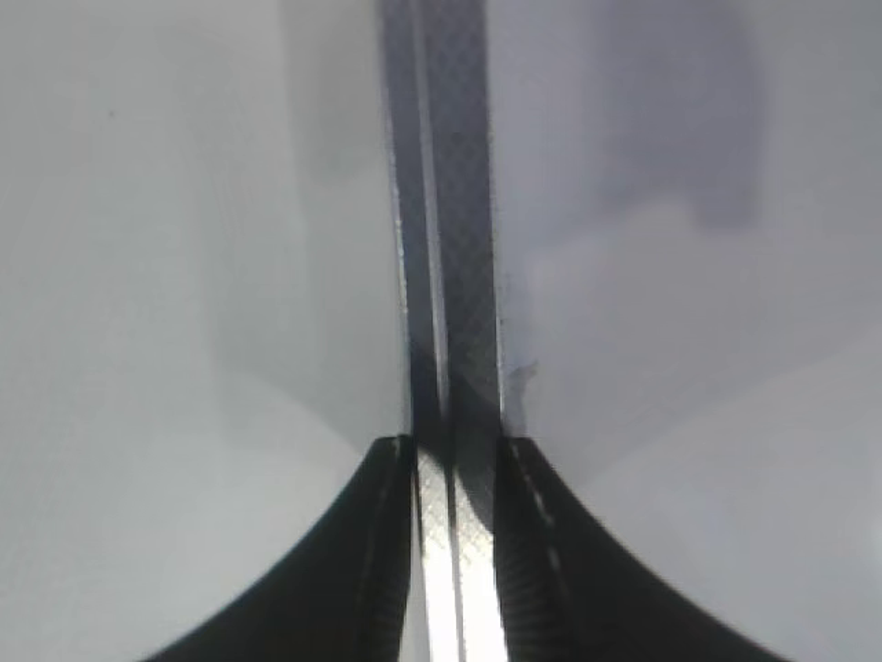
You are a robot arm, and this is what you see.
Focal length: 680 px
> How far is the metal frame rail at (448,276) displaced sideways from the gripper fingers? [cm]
Around 0.1 cm left.
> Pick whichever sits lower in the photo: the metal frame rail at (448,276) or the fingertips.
The fingertips are lower in the photo.
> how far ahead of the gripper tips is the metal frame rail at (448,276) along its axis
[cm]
Close to 1.6 cm.
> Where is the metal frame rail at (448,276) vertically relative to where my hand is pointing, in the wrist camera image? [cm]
3.4 cm up in the tool frame.
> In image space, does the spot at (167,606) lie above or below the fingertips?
The spot at (167,606) appears below the fingertips in the shot.
